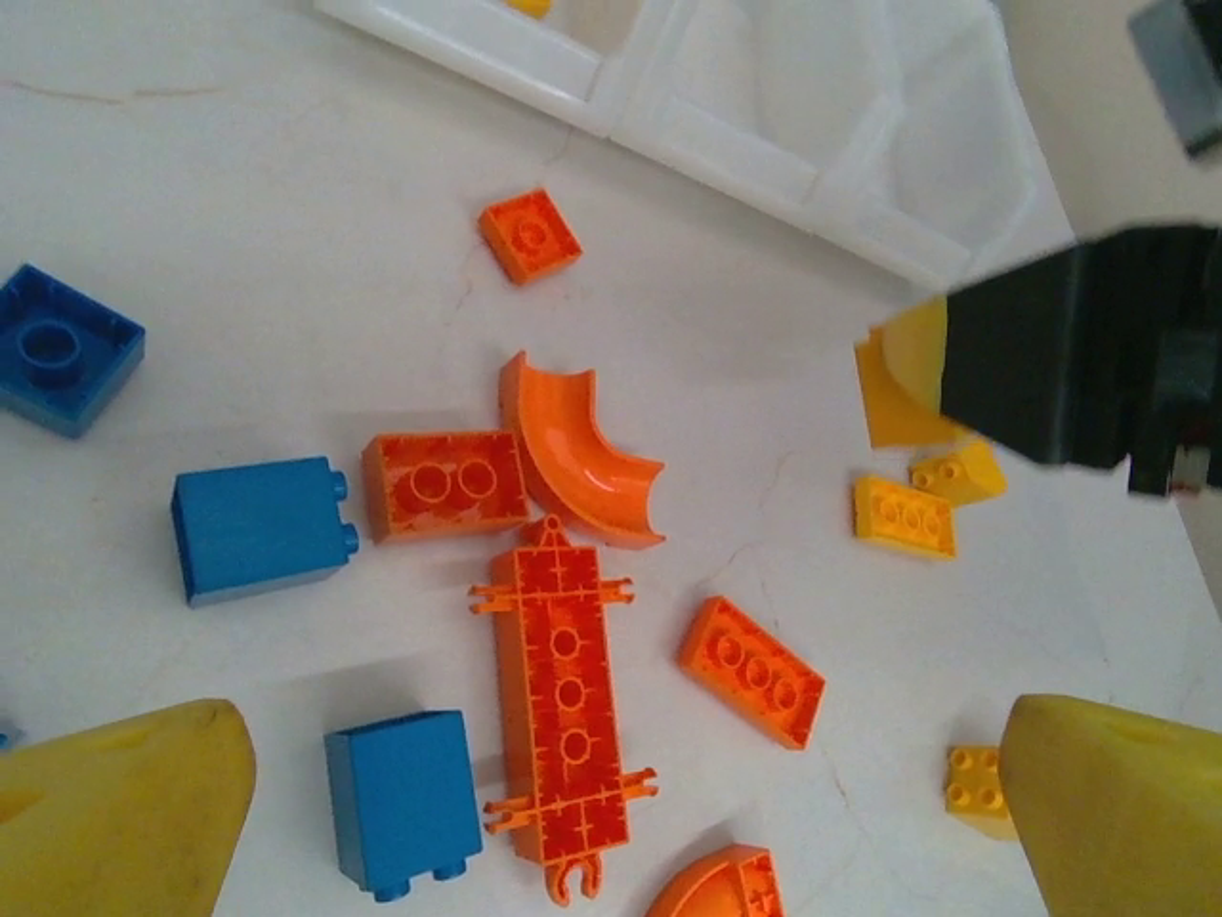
Prompt: Give me the longest visible dimension of the red-orange brick at <443, 484>. Measure in cm. Format: JSON
Response: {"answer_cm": 5.0}

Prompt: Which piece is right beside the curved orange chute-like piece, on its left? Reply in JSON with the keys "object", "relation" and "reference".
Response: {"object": "orange brick with two round tubes showing", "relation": "left of and next to", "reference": "curved orange chute-like piece"}

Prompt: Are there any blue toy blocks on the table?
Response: Yes, several

Prompt: Determine whether the red-orange brick at <443, 484> is wider than 6 centimeters. Format: JSON
Response: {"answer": false}

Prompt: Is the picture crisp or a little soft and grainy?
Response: A little soft and grainy

